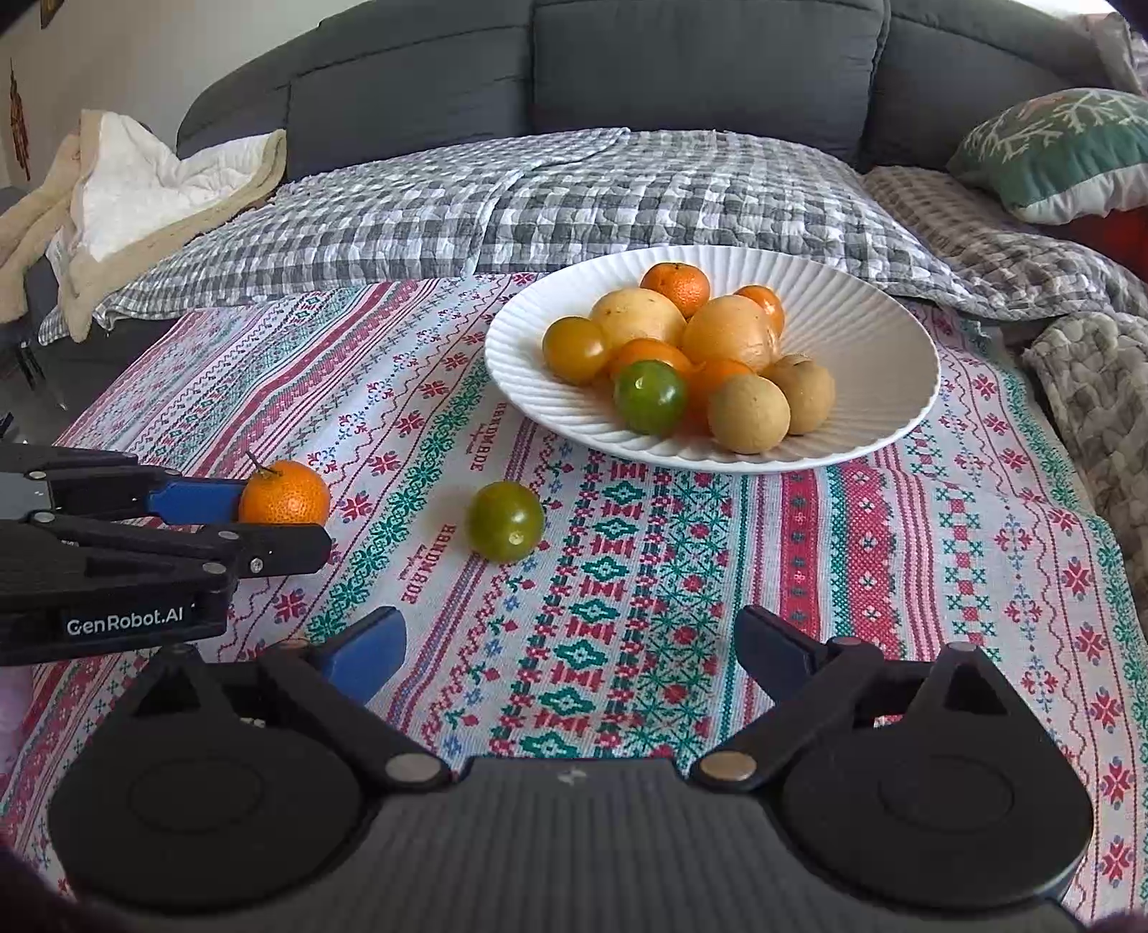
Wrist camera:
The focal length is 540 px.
Imagine looking back at the camera from the far side of the scene. Would the tan round fruit at (747, 413) be on your right or left compared to the green tomato at (504, 516)?
Answer:
Left
If the right half of the photo were blacked out, could you still see the tan round fruit at (747, 413)?
Answer:
No
To shove the plate at (874, 348) toward the middle of the image, which side of it do you press on, left or right?
Answer:
Right
